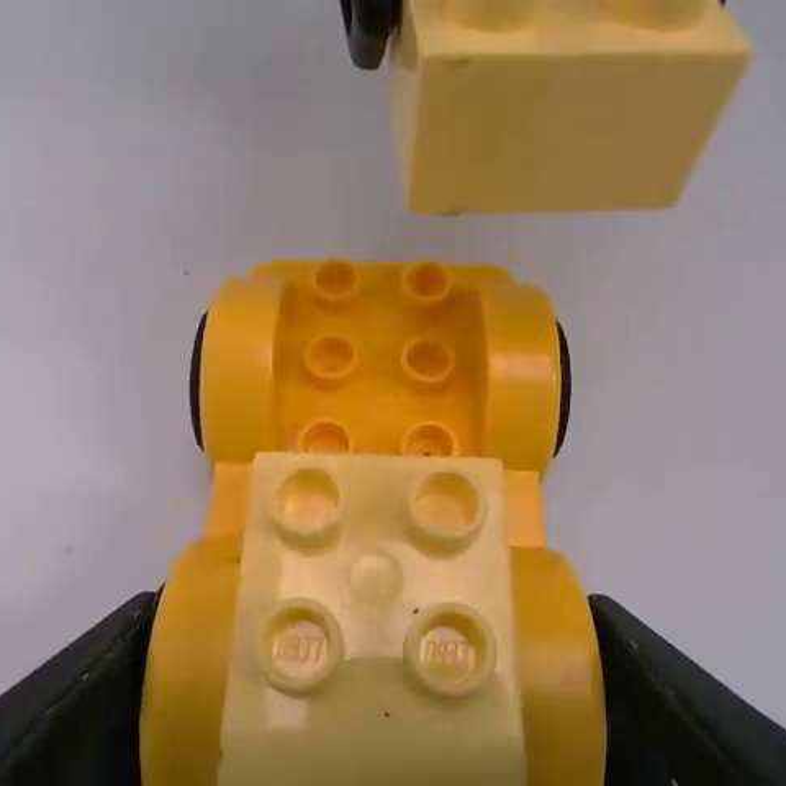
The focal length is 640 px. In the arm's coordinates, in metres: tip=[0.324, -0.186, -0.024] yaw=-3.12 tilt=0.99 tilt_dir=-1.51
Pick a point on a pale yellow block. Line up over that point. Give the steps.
Pale yellow block: pixel (375, 564)
Spot straight below the gripper: (367, 631)
Gap right in the image ≈ 0.002 m
Gap up in the image ≈ 0.003 m
Image right, in the arm's axes = (cos(yaw), sin(yaw)) = (cos(-3.12), sin(-3.12)) = (-1.000, -0.022)
Image up, in the arm's axes = (-sin(yaw), cos(yaw)) = (0.022, -1.000)
Move = gap right * image right + gap up * image up = 0.002 * (-1.000, -0.022) + 0.003 * (0.022, -1.000) = (-0.002, -0.003) m
New position = tip + move = (0.324, -0.186) + (-0.002, -0.003) = (0.322, -0.189) m
Distance to move = sqrt((-0.002)^2 + (-0.003)^2) = 0.004 m
Lined up before the move (within 0.02 m)? 0.004 < 0.02, so yes
